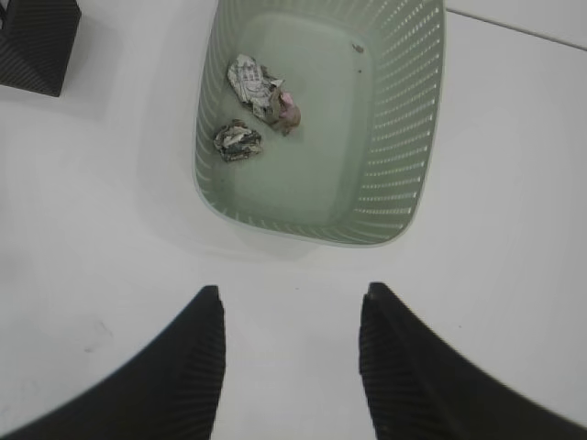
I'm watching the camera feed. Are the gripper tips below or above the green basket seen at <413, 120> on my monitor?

Below.

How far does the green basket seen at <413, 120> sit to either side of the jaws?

Right: 0.095 m.

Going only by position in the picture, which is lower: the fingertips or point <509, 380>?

Point <509, 380>.

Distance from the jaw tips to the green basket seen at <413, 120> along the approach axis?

0.228 m.

